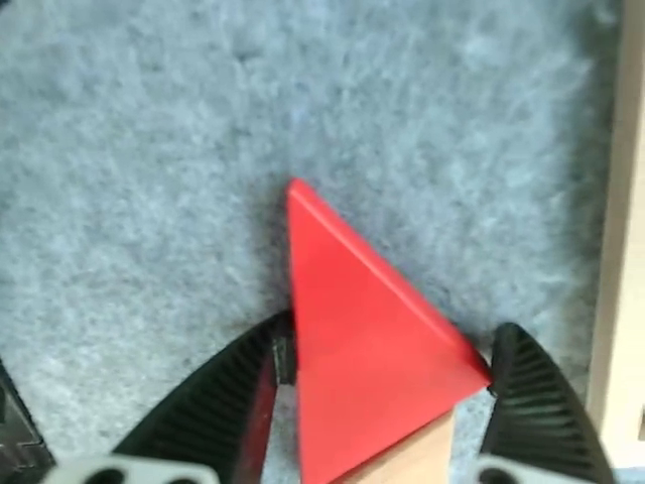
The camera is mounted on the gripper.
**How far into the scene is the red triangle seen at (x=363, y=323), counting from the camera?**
roughly 10.4 cm

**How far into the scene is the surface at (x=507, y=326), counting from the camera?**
roughly 11.0 cm

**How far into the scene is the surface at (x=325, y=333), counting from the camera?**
roughly 10.7 cm

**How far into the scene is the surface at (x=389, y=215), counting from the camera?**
roughly 10.2 cm

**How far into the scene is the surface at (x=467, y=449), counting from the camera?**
roughly 13.3 cm

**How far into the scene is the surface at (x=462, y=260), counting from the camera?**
roughly 10.6 cm

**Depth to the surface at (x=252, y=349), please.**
roughly 10.3 cm

